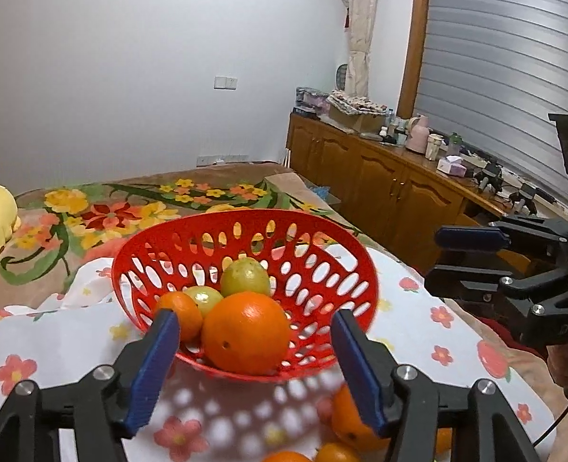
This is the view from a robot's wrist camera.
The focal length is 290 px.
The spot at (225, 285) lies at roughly 0.31 metres from the camera.
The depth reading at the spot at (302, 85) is 2.18 metres.
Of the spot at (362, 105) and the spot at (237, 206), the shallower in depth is the spot at (237, 206).
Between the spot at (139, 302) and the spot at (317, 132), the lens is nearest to the spot at (139, 302).
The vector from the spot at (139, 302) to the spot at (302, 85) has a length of 2.34 metres.
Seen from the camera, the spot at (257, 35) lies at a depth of 1.78 metres.
